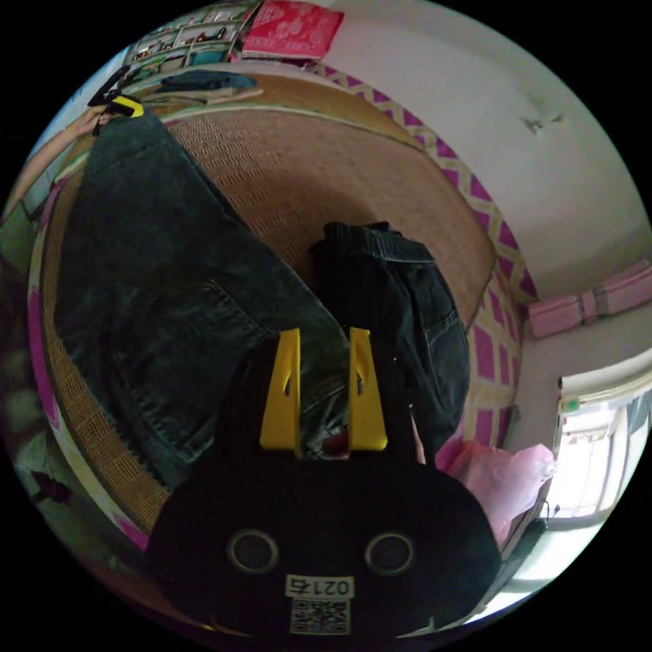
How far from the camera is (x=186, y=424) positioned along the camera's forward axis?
20.6 cm

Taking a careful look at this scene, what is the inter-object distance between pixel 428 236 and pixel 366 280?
1.939 feet

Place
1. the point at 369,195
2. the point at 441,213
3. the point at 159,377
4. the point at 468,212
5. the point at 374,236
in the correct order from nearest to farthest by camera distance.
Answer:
the point at 159,377, the point at 374,236, the point at 369,195, the point at 441,213, the point at 468,212

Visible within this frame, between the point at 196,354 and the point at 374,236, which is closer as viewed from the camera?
the point at 196,354

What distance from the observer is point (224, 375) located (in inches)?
9.51

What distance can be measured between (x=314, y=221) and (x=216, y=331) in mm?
349

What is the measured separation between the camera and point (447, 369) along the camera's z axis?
1.290ft

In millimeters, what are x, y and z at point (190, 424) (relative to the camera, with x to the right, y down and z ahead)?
(-190, 127, 208)

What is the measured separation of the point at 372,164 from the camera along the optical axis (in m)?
0.644

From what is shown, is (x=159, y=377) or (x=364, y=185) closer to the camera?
(x=159, y=377)

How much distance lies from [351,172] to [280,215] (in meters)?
0.394

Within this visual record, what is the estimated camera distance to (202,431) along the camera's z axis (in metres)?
0.211

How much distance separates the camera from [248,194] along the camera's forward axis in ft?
1.205

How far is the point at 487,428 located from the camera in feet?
2.101

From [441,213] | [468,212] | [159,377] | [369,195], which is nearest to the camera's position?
[159,377]

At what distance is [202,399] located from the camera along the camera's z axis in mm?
222

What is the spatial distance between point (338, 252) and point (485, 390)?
86.1 cm

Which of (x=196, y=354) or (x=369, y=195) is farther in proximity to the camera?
(x=369, y=195)

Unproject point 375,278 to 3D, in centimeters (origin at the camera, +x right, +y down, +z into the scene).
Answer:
(8.2, -9.4, 32.9)

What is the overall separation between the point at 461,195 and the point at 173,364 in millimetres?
2271

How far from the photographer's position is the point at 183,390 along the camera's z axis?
0.701 ft

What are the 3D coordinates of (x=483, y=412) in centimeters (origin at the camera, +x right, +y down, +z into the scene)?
(66.9, 34.8, 63.6)

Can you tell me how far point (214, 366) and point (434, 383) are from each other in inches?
15.79
